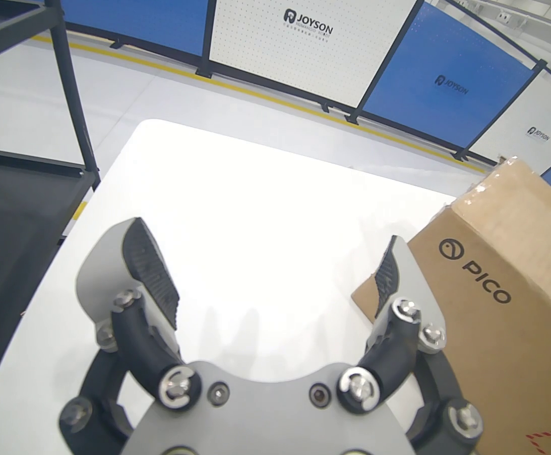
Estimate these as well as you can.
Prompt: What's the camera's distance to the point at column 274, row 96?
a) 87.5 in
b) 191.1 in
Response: a

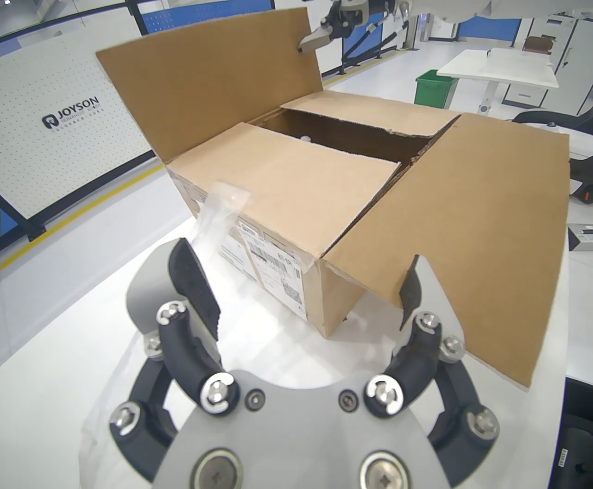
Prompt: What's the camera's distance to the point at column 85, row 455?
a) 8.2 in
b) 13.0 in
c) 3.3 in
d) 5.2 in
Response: a

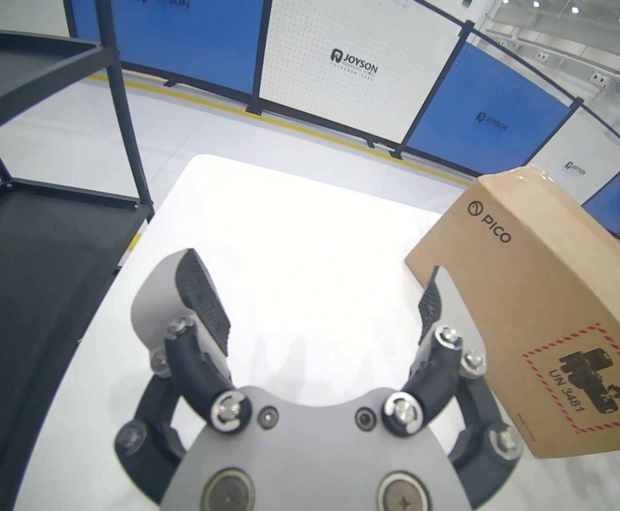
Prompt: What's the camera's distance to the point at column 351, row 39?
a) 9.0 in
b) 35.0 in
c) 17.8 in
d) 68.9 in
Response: d

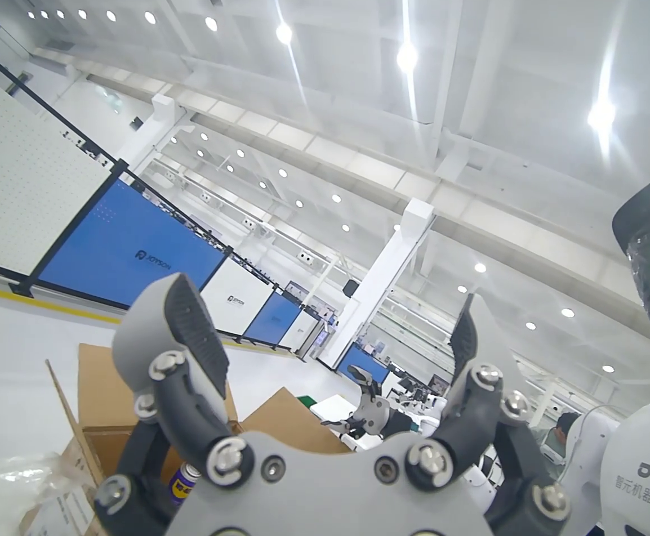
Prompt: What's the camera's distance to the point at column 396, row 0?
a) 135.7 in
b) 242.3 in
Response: b

